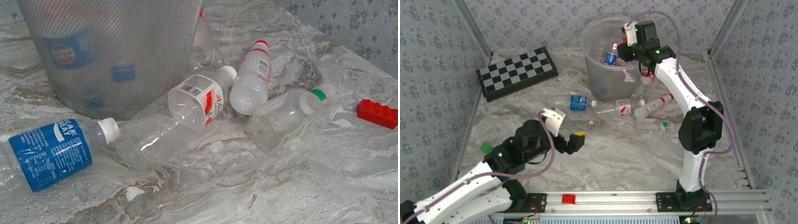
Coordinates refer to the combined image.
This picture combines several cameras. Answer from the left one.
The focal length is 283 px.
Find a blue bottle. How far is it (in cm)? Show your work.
Position in the image: (39, 156)
Endpoints: (30, 130), (48, 186)
Span in the image = sqrt((48 - 30)^2 + (186 - 130)^2) = 59 px
True span: about 6.3 cm
Distance = focal length * true span / span in the image = 283 * 6.3 / 59 = 30.2 cm
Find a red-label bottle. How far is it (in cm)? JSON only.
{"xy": [186, 106], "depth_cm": 36.2}
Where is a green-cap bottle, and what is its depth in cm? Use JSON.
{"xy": [285, 114], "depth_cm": 37.9}
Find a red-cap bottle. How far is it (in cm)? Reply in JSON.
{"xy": [249, 89], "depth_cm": 40.1}
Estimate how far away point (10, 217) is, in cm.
29.9
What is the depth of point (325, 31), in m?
0.75
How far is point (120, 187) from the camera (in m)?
0.34
